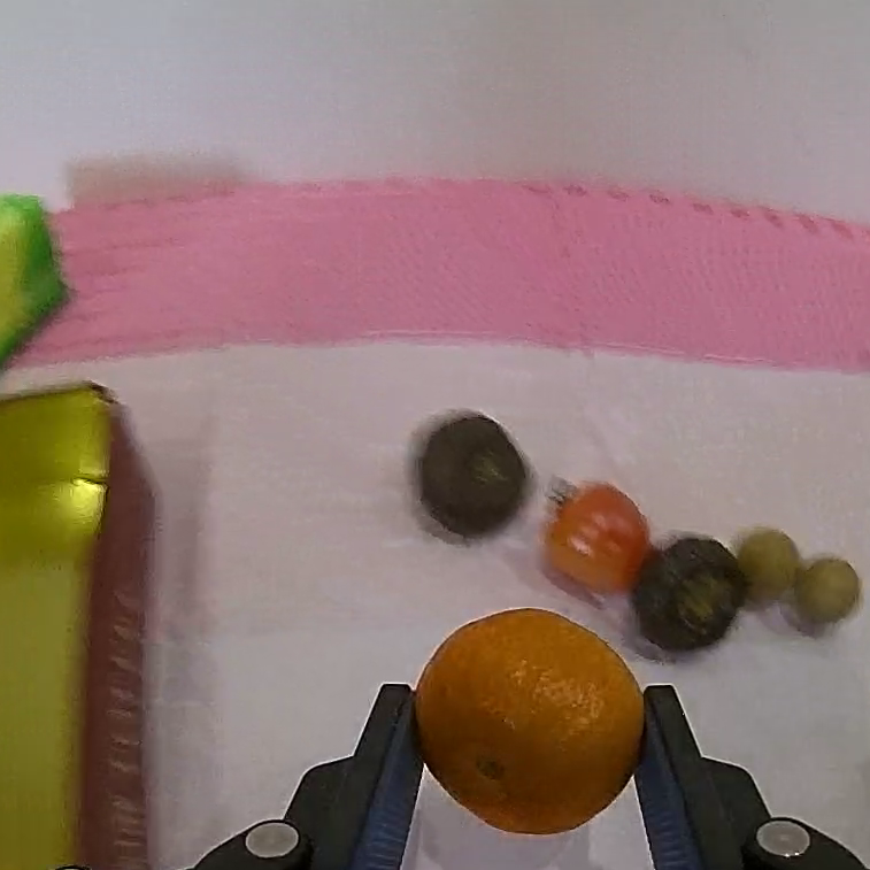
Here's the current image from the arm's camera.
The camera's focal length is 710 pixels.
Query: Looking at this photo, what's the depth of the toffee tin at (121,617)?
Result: Approximately 17.5 centimetres
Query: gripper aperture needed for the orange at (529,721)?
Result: Approximately 3.7 centimetres
